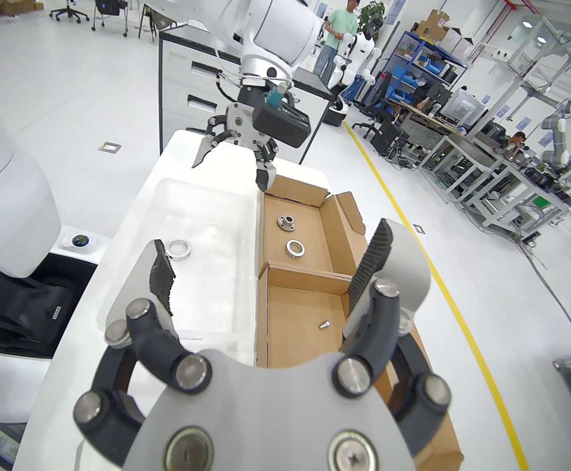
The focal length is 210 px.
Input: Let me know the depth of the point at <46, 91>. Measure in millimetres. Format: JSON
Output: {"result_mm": 1903}
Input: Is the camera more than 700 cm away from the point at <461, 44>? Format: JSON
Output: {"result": false}
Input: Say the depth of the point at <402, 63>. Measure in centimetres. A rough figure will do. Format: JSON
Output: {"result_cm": 400}
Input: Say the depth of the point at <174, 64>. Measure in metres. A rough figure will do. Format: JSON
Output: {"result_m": 0.85}
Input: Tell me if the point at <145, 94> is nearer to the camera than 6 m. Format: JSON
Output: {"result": true}
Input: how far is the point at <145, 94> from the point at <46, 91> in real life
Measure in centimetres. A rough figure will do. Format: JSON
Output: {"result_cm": 90}
